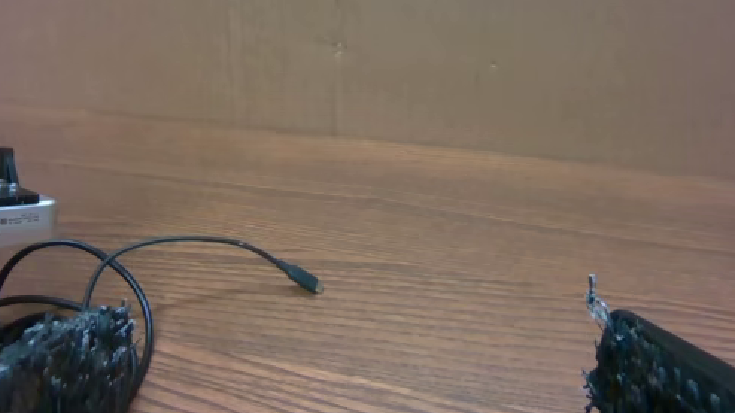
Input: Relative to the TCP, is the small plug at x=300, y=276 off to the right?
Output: no
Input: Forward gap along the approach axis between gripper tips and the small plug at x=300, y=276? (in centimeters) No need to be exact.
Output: Roughly 24 cm ahead of the tips.
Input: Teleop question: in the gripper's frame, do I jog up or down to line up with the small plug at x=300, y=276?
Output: It's down.
